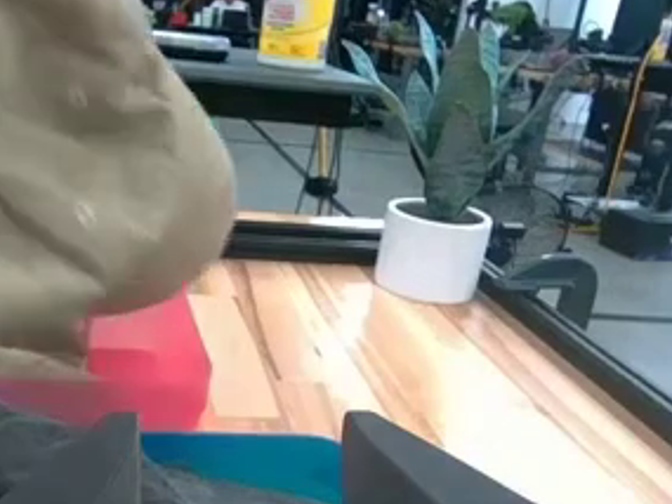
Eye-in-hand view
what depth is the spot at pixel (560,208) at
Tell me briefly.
The spot at pixel (560,208) is at a depth of 3.741 m.
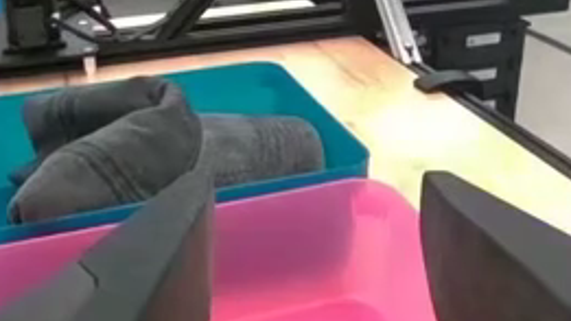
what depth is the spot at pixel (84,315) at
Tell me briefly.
The spot at pixel (84,315) is at a depth of 0.066 m.
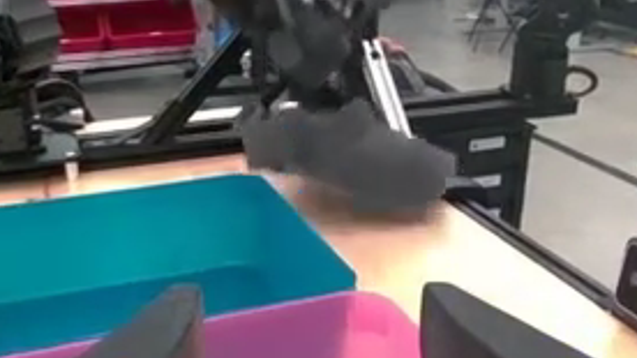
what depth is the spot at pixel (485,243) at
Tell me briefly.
The spot at pixel (485,243) is at a depth of 0.586 m.
